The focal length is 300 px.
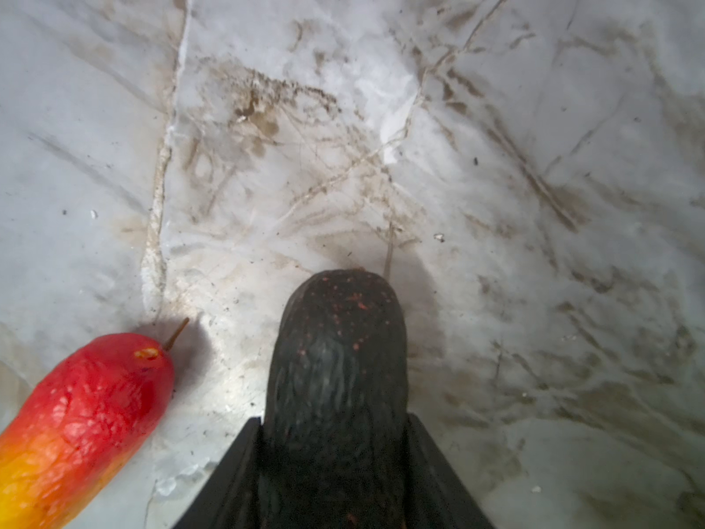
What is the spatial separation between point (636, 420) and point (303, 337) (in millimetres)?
141

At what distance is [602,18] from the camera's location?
123mm

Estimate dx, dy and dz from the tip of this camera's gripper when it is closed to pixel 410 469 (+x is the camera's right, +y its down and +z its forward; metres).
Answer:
(0.023, 0.001, -0.015)

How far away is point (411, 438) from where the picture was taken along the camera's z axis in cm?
8.3

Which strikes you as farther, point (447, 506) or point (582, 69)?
point (582, 69)

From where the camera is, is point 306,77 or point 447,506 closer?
point 447,506

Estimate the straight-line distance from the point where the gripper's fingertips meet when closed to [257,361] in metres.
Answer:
0.042

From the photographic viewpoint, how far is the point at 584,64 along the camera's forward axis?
0.403 feet

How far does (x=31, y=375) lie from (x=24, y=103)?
105 mm

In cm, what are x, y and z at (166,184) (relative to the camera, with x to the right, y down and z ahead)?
(-7.6, -3.1, 11.6)

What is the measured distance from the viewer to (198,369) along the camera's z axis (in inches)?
4.65

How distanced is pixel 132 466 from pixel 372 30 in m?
0.193

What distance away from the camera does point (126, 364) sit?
0.306ft

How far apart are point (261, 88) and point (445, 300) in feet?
0.358

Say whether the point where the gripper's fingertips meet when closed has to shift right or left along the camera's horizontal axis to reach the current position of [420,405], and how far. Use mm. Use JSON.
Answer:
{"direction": "right", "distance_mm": 35}

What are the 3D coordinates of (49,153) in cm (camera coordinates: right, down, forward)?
(-12.5, -4.3, 11.3)

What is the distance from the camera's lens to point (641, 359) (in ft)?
0.415

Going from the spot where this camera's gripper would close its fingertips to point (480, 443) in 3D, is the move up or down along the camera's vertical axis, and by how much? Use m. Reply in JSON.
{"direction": "down", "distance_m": 0.018}

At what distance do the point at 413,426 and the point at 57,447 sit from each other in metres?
0.105

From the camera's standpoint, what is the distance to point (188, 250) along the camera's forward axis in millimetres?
117

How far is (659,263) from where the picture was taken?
126 mm

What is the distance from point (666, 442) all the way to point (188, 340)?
0.196 metres

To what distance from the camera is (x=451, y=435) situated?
0.405ft

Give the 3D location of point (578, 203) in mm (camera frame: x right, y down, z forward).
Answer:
(89, -23, 124)

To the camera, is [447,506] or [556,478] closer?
[447,506]
